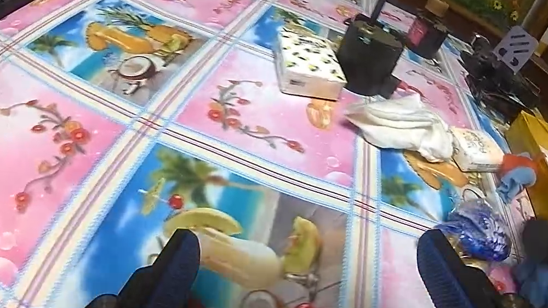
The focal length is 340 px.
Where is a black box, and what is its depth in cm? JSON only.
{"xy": [371, 56], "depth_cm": 30.1}
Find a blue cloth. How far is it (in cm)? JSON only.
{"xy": [544, 280], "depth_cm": 17.8}
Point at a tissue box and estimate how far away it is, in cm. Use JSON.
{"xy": [308, 69], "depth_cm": 27.6}
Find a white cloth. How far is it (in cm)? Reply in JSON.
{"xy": [399, 121], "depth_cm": 27.7}
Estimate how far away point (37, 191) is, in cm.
13.5
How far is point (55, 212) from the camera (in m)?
0.133
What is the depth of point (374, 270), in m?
0.184
